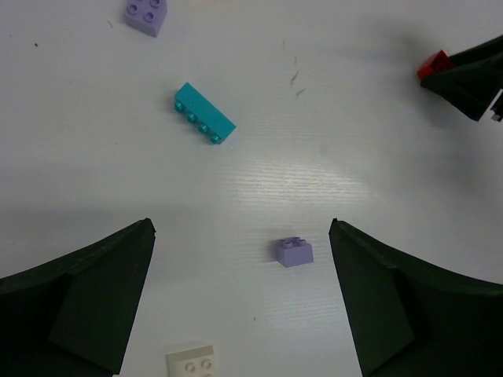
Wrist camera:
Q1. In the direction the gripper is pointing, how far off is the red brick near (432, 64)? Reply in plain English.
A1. Around 27.1 centimeters forward.

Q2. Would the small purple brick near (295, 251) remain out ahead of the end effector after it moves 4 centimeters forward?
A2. yes

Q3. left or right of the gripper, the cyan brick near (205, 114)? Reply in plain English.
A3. Hmm, left.

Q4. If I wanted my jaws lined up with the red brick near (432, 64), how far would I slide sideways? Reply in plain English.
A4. Best guess: 22.6 centimeters right.

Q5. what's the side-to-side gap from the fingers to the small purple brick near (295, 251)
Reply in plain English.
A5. Estimate: 5.0 centimeters right.

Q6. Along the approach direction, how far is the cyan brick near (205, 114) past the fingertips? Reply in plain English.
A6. Roughly 16.7 centimeters.

